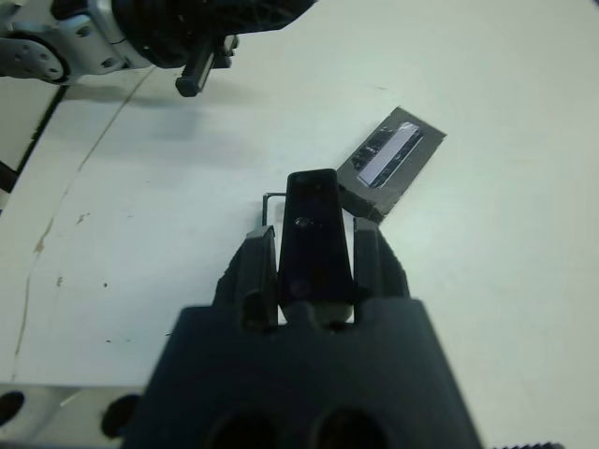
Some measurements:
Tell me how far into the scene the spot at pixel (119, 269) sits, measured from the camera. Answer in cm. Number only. 19.5
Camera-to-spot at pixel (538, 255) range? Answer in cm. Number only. 23.1
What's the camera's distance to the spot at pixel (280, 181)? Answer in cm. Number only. 23.7
